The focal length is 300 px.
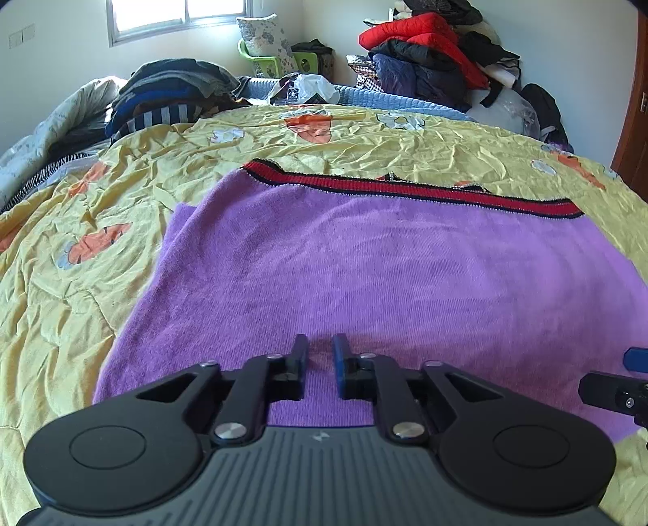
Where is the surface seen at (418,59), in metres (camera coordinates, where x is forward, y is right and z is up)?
(1.107, 0.448, 0.973)

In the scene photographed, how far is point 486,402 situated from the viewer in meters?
0.065

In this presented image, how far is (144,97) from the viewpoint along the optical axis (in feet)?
1.639

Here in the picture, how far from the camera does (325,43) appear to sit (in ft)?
6.781

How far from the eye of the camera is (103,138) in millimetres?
584

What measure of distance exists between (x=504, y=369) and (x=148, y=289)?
0.757ft

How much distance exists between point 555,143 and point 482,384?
1881 mm

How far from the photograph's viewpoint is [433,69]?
111.7 cm

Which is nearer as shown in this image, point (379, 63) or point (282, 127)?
point (282, 127)

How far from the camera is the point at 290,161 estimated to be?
37.0 cm

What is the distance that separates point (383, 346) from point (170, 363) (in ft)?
0.399

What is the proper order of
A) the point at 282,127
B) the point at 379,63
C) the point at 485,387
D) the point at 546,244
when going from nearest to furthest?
the point at 485,387
the point at 546,244
the point at 282,127
the point at 379,63

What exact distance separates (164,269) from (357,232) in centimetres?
15.2

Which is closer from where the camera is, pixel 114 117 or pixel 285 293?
pixel 285 293

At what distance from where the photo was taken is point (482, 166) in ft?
1.318

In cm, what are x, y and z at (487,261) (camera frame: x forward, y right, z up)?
(22.3, 13.7, 0.7)

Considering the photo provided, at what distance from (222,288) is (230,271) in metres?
0.016

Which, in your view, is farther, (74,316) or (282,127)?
(282,127)

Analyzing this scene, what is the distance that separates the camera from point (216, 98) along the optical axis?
0.584 m

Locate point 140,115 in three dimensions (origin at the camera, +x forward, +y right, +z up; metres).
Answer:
(0.480, -0.367, 0.313)

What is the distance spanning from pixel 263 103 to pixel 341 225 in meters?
0.684

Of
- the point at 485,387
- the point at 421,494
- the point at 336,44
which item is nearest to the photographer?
the point at 421,494

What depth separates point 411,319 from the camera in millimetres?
184
